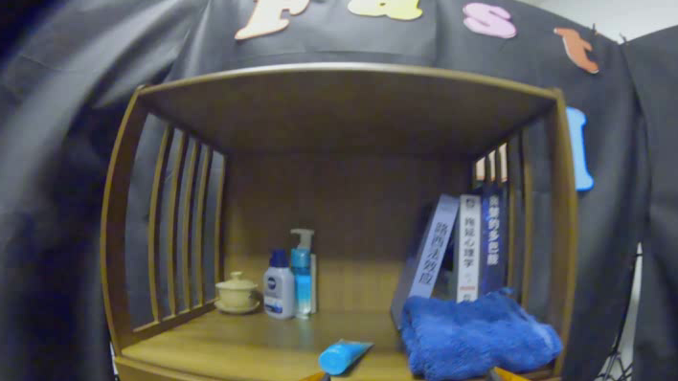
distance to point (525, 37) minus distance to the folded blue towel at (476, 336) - 62.0 centimetres
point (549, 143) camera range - 33.1 centimetres
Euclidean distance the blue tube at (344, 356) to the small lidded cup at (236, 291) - 31.7 centimetres
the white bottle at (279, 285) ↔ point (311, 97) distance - 35.9 centimetres
